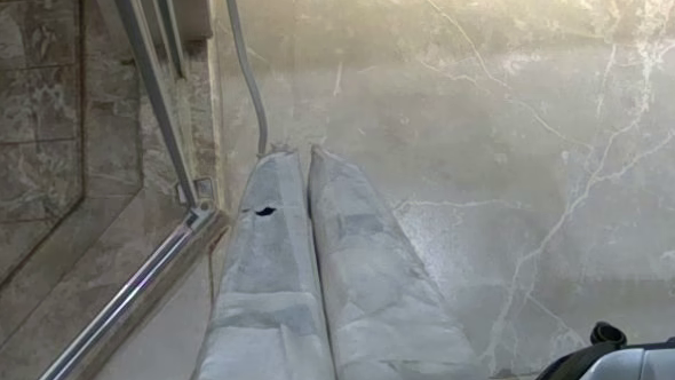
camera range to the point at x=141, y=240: 63.5cm
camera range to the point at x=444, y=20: 76.9cm
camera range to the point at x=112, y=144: 67.6cm
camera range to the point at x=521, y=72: 76.4cm
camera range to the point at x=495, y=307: 69.5cm
